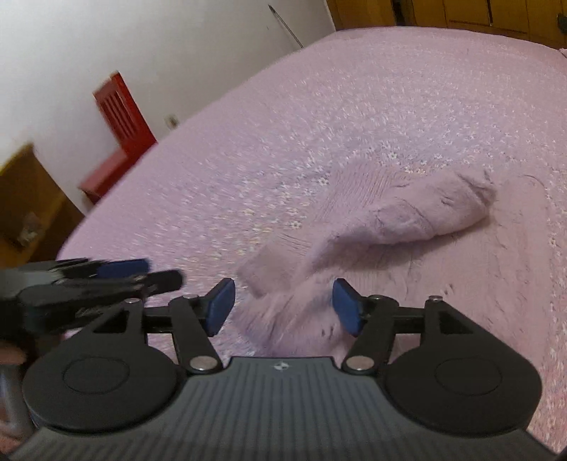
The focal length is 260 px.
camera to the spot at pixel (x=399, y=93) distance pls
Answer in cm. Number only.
48.8
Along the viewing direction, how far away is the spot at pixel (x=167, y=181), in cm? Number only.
54.9
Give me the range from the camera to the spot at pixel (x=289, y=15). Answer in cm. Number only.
210.7
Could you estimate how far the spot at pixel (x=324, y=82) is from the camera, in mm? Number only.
644
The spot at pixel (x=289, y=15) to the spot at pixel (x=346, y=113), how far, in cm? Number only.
257.5
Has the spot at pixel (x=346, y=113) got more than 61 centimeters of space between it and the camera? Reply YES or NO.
NO.
